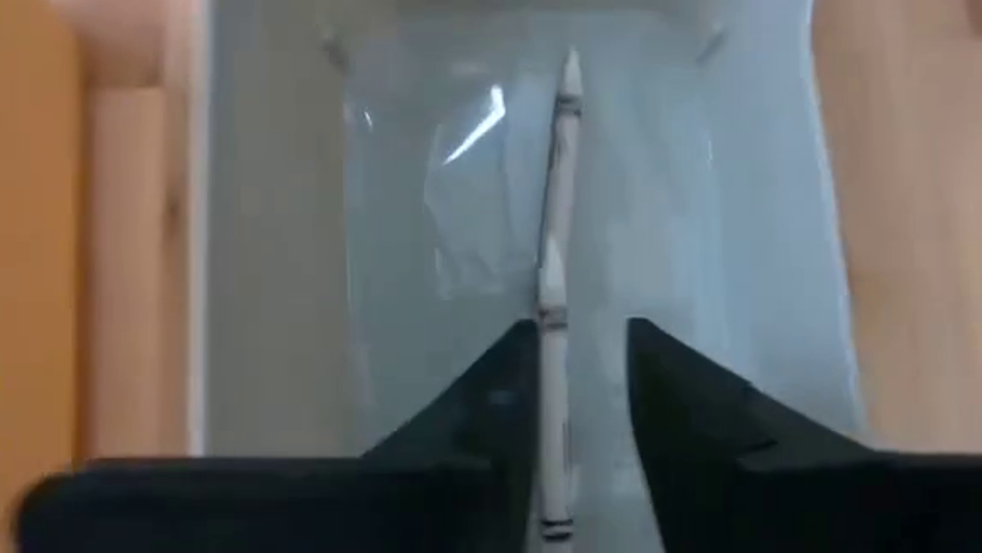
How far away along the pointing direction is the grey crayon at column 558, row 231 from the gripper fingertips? Close to 72 millimetres.
